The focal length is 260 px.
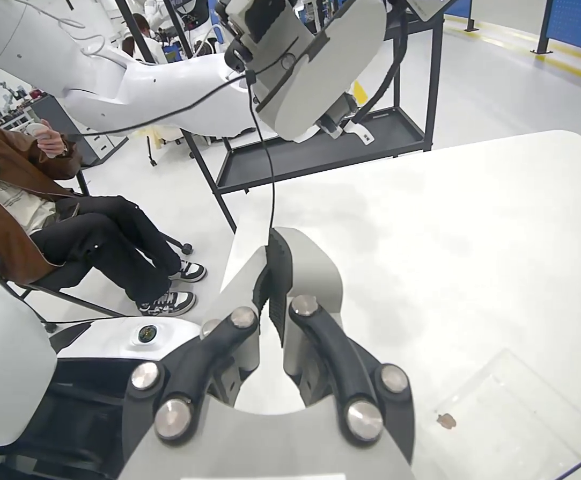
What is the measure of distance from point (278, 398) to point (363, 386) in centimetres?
22.5

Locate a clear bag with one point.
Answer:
(522, 410)

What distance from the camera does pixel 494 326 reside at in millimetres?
254

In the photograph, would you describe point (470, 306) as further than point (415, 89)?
No

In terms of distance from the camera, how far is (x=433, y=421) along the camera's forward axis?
0.218 m

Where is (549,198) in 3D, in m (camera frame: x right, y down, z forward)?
(0.329, -0.052, 0.325)

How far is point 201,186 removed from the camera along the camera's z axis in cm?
155.6

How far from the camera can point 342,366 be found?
0.235ft

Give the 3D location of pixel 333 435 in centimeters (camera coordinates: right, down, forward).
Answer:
(1.0, 4.4, 6.1)

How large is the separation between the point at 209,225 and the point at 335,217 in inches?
39.74

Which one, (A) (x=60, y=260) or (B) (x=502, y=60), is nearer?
(A) (x=60, y=260)

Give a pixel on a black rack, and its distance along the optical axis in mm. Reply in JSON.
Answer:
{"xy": [319, 158], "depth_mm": 878}

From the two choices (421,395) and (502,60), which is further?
(502,60)

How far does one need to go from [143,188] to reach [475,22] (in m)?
2.706

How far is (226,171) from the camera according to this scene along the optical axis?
35.32 inches

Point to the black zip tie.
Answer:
(272,188)

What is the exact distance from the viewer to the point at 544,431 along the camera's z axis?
7.66 inches

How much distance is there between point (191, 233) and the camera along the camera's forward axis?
1275mm

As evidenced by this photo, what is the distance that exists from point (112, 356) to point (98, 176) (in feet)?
6.690

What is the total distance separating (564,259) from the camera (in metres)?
0.274
